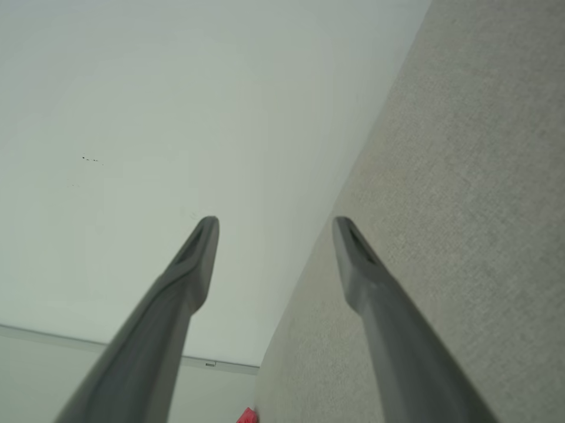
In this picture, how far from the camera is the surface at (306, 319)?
44.5 cm
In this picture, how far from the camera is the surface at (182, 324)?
7.5 cm
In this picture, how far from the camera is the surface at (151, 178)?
67.4 cm
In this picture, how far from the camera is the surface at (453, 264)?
19.5 cm
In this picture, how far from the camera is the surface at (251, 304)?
92.5 cm
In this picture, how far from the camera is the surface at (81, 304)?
91.5 cm
